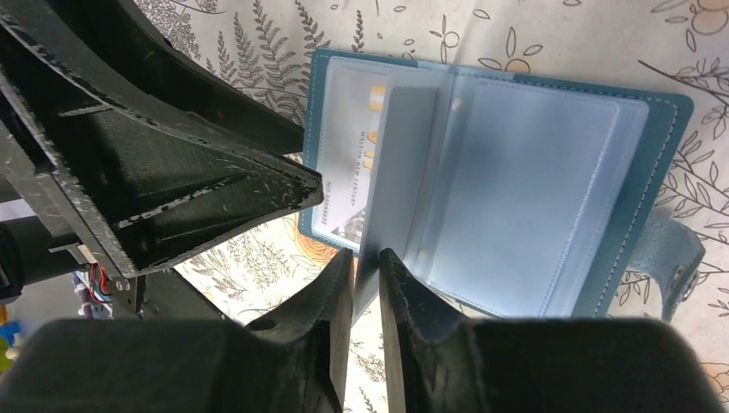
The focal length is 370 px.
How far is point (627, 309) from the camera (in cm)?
14.5
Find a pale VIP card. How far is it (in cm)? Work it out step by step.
Pixel: (355, 88)
Endpoints: (334, 241), (358, 72)
Apparent size = √((358 - 334)² + (241 - 72)²) = 171 px
Real size ≈ 8.8 cm
Distance from the camera = focal length · real size / apparent size = 370 · 8.8 / 171 = 19.0 cm
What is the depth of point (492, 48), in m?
0.152
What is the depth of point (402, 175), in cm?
14.4
